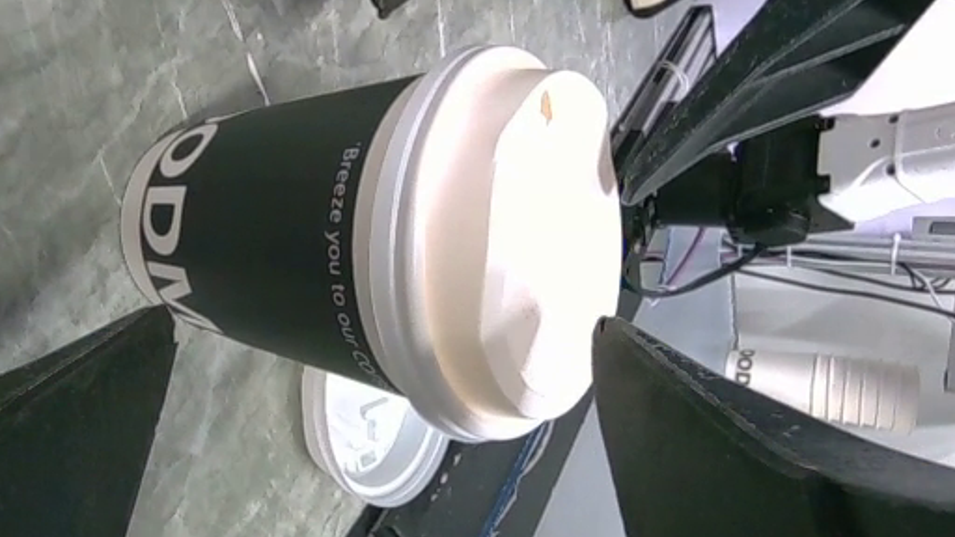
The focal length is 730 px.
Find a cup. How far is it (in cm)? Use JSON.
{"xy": [407, 237], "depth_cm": 13.4}
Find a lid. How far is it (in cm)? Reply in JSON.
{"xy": [370, 442], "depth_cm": 29.1}
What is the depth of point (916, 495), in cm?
6.1
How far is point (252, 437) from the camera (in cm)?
25.6
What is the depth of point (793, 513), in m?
0.071
